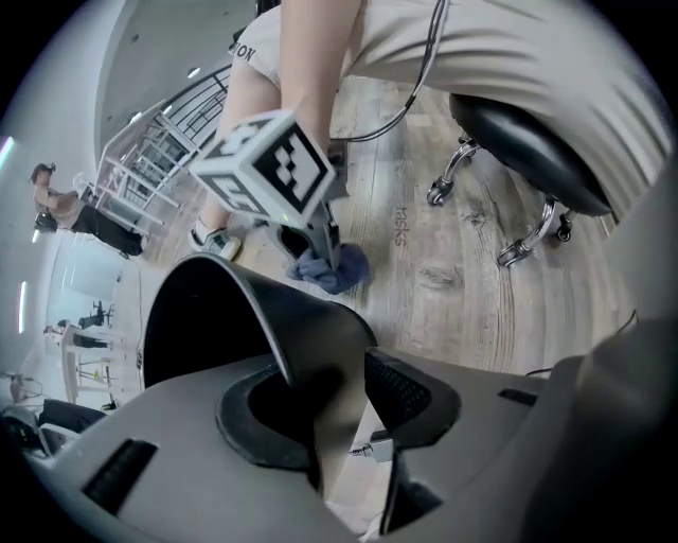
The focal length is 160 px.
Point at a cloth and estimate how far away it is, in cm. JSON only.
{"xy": [309, 268], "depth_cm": 18.9}
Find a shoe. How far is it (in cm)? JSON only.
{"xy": [219, 244], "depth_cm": 40.7}
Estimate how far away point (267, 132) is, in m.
0.074
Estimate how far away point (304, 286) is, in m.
0.348
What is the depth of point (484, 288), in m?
0.236
